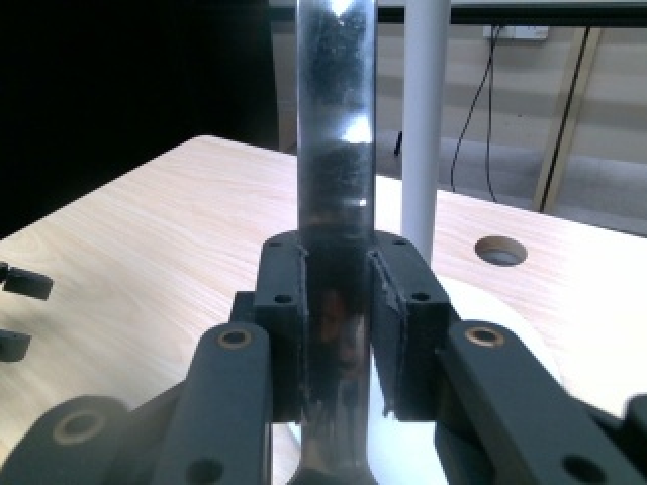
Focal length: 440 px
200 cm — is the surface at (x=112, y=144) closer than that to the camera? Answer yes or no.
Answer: Yes
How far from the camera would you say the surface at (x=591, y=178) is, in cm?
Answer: 160.6 cm
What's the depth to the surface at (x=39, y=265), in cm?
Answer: 50.6 cm
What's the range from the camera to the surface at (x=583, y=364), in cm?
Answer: 34.3 cm
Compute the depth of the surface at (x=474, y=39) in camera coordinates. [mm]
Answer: 1393 mm
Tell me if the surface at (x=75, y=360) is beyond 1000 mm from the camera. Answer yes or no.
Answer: No
